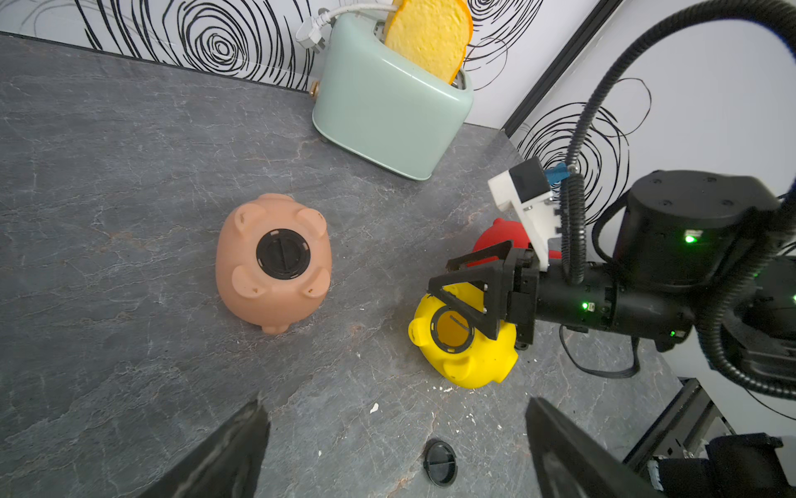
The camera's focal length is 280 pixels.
Is the yellow piggy bank offset to the left relative to the end effector? -> nope
When the yellow piggy bank is moved to the fitted plug, does it go right or left in the photo? -> left
In image coordinates, must the fitted plug move up or down to reach the yellow piggy bank? -> down
